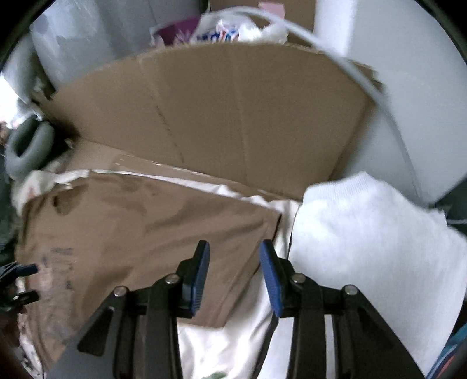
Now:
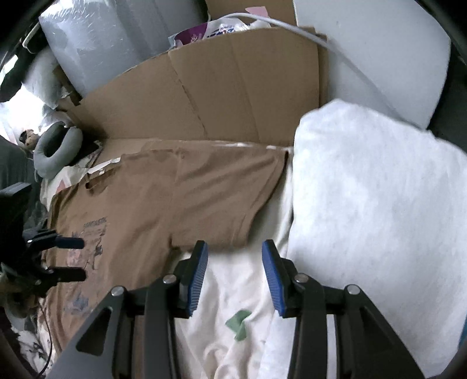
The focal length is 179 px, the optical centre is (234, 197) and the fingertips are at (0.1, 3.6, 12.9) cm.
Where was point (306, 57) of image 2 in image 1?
[342, 107]
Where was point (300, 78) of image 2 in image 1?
[322, 133]
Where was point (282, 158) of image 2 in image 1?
[273, 223]
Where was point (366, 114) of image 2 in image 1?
[391, 202]
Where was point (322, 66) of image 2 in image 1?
[359, 126]
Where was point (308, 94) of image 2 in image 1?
[325, 152]
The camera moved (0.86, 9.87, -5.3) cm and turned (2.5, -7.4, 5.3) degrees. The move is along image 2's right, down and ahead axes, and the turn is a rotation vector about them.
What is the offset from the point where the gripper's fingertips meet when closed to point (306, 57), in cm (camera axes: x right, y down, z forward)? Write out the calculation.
In image 1: (342, 107)
Lens distortion: too large to triangulate
Depth ≈ 16.3 cm
Right of the camera ≈ 9.3 cm
Down from the camera ≈ -17.9 cm
Offset = (right, down, depth) - fingertips = (9.3, -17.9, 16.3) - (0.1, 3.6, 12.9) = (9.2, -21.5, 3.4) cm
If I closed now, would that point be between the fingertips? no
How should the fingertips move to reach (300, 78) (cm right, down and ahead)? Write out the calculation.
In image 1: (322, 133)
Lens distortion: too large to triangulate
Depth ≈ 19.4 cm
Right of the camera ≈ 9.1 cm
Down from the camera ≈ -16.3 cm
Offset = (right, down, depth) - fingertips = (9.1, -16.3, 19.4) - (0.1, 3.6, 12.9) = (9.0, -19.9, 6.5) cm
If I closed now, would that point be between the fingertips? no
